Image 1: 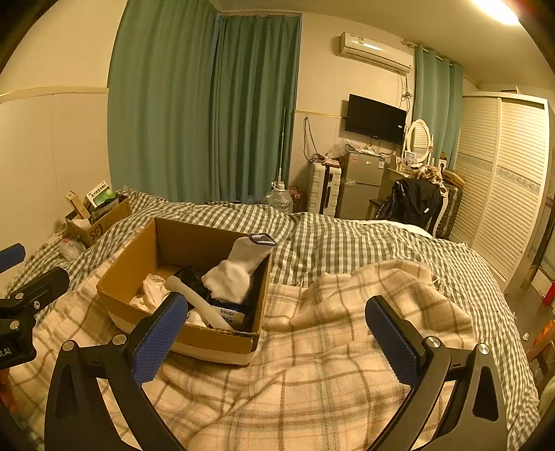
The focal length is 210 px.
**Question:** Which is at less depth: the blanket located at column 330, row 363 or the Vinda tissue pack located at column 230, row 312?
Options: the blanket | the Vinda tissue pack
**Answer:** the blanket

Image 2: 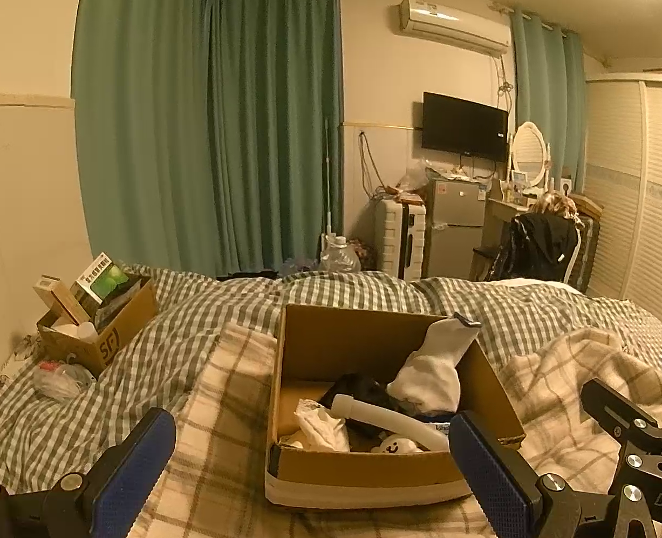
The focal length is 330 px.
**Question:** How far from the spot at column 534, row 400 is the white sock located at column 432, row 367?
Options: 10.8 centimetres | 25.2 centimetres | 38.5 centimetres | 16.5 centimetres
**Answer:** 16.5 centimetres

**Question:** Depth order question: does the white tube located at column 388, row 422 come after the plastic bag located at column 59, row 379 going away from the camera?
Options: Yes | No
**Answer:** No

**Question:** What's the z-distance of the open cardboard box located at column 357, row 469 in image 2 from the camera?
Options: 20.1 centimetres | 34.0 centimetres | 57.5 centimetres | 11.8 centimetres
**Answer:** 20.1 centimetres

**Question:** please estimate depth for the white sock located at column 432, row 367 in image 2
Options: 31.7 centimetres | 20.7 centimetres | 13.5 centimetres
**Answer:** 31.7 centimetres

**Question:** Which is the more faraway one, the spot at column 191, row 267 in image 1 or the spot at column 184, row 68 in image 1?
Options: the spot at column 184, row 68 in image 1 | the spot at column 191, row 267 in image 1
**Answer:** the spot at column 184, row 68 in image 1

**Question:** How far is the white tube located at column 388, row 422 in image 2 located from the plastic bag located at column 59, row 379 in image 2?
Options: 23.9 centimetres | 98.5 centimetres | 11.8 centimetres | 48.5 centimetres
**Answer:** 48.5 centimetres

